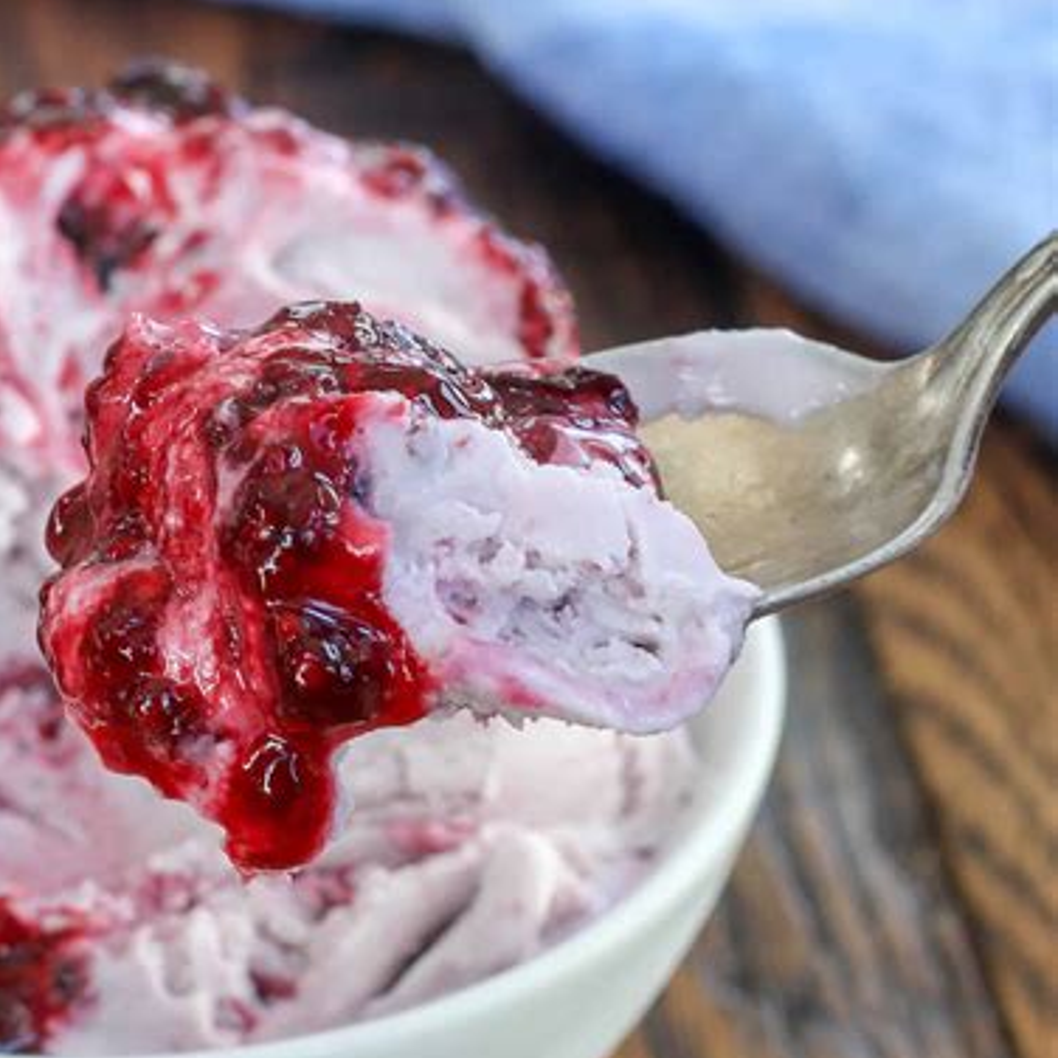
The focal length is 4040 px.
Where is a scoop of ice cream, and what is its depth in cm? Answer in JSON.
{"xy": [111, 251], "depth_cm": 35.9}
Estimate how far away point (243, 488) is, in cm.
29.4
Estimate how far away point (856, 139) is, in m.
0.469
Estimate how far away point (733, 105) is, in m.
0.475
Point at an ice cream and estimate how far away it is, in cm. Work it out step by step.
Pixel: (361, 564)
Opposite edges: (52, 581), (744, 586)
Apparent span = sqrt((744 - 52)**2 + (586 - 581)**2) = 692 px
Actual span ~ 5.1 cm
Depth = focal length * actual span / apparent span = 4040 * 5.1 / 692 = 29.8 cm
